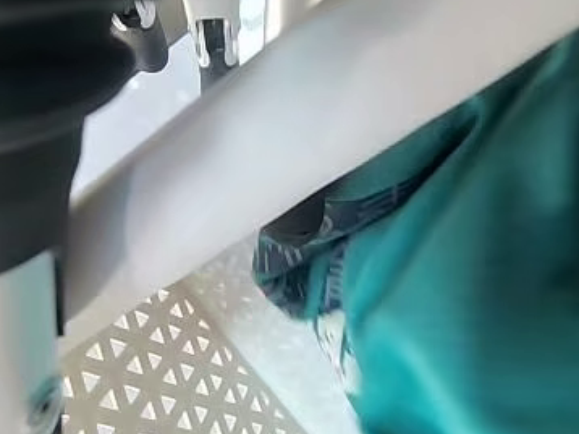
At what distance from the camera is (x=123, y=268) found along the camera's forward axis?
96 millimetres

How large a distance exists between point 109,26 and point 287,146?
3.7cm

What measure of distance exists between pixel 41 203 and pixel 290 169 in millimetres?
41

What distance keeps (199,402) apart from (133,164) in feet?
0.552

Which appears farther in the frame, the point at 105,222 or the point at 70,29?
the point at 105,222

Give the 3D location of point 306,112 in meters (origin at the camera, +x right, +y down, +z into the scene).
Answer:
(0.003, -0.017, 0.083)

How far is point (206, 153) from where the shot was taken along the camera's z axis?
0.290ft

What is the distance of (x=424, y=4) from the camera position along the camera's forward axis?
0.245 ft

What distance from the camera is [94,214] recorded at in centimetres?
9.3

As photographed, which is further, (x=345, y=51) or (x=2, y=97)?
(x=345, y=51)

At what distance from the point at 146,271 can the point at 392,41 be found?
6.1 centimetres

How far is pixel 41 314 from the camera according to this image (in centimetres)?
7.6

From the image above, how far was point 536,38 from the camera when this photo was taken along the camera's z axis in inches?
3.25

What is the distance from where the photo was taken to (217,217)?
0.094m

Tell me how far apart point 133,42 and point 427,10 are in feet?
0.354

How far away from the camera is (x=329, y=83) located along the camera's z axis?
81mm

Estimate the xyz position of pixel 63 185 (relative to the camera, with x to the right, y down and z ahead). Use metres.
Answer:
(-0.031, -0.004, 0.067)

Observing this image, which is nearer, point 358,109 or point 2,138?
point 2,138

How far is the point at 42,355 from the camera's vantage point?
81mm

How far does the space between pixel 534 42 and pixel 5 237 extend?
8.3 centimetres

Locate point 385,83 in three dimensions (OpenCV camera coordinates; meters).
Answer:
(0.015, -0.021, 0.081)
